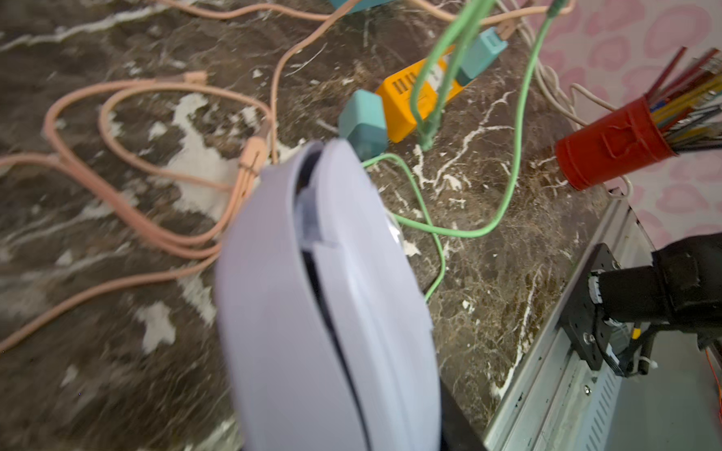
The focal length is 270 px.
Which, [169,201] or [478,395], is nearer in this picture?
[169,201]

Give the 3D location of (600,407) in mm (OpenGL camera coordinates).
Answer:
(276, -196, -314)

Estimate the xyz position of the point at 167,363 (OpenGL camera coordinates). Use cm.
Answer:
(-10.2, -6.9, -14.6)

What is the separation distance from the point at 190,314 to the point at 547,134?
0.554 metres

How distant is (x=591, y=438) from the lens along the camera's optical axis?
29.1 centimetres

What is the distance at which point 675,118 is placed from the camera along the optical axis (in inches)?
13.36

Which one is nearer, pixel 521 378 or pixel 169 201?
pixel 169 201

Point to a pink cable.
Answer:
(252,156)

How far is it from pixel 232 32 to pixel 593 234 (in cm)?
55.4

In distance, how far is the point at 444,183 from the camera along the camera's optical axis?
0.973ft

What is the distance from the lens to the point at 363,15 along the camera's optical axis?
1.013 ft

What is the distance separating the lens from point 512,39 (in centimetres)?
50.7

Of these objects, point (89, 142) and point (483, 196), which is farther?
point (483, 196)

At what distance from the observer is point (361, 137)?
0.207 m

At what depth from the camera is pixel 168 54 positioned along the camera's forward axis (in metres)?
0.192

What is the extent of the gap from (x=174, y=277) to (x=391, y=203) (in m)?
0.172

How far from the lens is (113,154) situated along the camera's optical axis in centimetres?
16.0

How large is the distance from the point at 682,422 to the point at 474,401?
1.382 ft
